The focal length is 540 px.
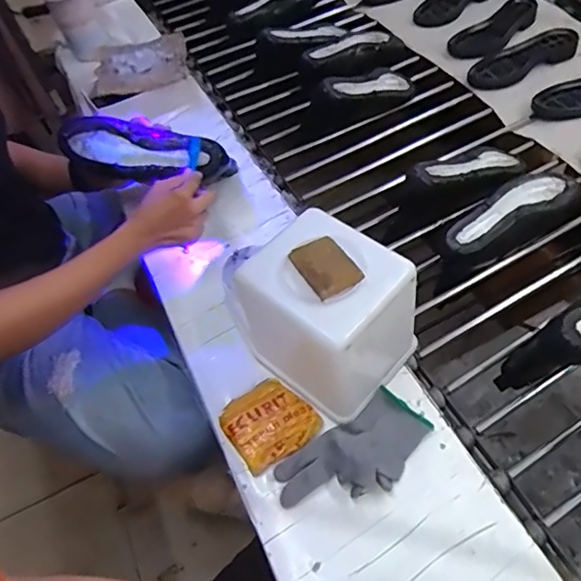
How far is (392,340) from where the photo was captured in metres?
0.63

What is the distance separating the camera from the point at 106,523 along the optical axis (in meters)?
1.38

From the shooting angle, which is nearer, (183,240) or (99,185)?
(183,240)

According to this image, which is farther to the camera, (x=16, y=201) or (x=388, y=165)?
(x=388, y=165)

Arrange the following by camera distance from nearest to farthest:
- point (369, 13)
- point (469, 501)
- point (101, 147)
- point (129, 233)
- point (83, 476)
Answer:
1. point (469, 501)
2. point (129, 233)
3. point (101, 147)
4. point (369, 13)
5. point (83, 476)

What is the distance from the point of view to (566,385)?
0.81 metres

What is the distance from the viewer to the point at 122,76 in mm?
1050

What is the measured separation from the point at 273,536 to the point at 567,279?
1.654ft

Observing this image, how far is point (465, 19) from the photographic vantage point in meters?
1.17

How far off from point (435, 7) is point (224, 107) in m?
0.56

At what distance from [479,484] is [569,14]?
109.6 cm

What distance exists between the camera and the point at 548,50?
1.01 metres

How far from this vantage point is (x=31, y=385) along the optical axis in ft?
2.45

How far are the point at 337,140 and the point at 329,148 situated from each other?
0.94 inches

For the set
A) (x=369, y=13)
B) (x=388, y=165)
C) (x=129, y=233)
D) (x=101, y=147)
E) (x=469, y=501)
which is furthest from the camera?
(x=369, y=13)

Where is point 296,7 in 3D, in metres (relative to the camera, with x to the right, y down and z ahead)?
(0.014, -0.667, 1.245)

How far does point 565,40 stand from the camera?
1016 millimetres

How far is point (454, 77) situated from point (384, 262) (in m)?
0.69

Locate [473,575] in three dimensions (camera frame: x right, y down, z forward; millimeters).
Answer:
(172, 267, 501)

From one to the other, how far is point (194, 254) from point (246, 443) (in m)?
0.32

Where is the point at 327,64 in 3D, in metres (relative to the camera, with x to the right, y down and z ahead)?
(0.073, -0.443, 1.035)

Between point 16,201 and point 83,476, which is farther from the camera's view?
point 83,476

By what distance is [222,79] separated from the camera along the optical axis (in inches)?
45.53
